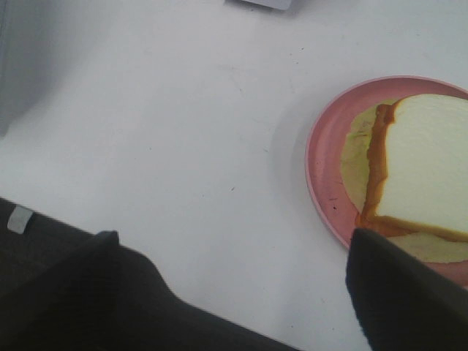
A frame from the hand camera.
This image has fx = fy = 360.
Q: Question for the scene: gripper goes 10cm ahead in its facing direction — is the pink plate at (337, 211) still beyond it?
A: Yes
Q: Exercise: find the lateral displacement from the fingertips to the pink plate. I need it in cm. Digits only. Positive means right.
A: 10.2
